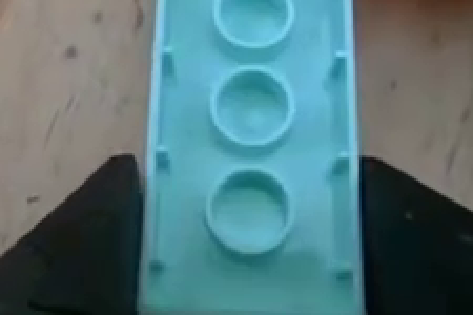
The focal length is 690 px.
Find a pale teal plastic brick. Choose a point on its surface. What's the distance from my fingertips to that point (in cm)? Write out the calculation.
Where the fingertips would meet: at (255, 187), depth ≈ 10.9 cm
Pale teal plastic brick: at (253, 236), depth ≈ 10.1 cm
Forward = object depth - fingertip depth = 10.1 - 10.9 = -0.8 cm
Right of the fingertips ≈ -0.1 cm
Down from the fingertips ≈ 0.6 cm
Distance = √(forward² + right² + down²) = √((-0.8)² + (-0.1)² + 0.6²) = 1.0 cm
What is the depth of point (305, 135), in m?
0.106
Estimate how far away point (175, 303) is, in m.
0.098
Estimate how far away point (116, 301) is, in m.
0.076
